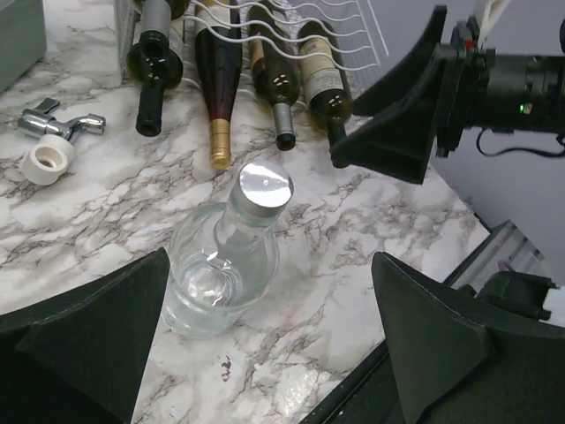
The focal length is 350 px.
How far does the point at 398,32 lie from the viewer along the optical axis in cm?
65.4

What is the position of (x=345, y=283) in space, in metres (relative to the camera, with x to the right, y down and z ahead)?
(0.082, 0.091, 0.470)

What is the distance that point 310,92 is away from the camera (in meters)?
0.56

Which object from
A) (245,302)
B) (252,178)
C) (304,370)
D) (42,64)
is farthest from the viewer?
(42,64)

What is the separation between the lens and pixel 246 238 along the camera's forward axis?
8.99 inches

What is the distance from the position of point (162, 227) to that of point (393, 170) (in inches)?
10.82

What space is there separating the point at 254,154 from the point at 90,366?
0.45m

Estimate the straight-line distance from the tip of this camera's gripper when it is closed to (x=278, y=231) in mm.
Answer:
321

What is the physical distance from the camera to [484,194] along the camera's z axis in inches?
26.27

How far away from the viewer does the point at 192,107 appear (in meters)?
0.52

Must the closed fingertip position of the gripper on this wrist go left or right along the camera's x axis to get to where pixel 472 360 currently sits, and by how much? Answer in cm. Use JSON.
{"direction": "right", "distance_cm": 4.6}

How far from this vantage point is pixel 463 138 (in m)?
0.65

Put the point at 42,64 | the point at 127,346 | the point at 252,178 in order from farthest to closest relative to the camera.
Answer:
the point at 42,64, the point at 252,178, the point at 127,346

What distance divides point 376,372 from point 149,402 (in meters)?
0.26

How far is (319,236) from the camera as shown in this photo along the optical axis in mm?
491

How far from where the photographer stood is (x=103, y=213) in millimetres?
398

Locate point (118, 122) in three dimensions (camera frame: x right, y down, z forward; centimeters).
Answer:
(-22.5, -12.7, 46.4)

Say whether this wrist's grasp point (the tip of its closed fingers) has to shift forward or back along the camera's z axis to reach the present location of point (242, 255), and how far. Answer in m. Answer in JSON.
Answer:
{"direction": "forward", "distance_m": 0.104}

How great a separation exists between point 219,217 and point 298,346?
8.73 inches

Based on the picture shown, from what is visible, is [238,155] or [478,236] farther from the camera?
[478,236]

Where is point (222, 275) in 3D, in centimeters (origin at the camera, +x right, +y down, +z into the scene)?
(-4.8, 4.5, 26.3)

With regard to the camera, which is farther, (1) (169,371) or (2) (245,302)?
(1) (169,371)

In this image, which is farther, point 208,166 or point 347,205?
point 347,205

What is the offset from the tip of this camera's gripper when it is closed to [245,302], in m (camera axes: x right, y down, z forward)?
(-0.025, 0.050, 0.127)

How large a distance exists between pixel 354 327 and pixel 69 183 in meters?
0.39

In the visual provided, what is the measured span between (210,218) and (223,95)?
28.1 centimetres

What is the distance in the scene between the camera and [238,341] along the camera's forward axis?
384 millimetres
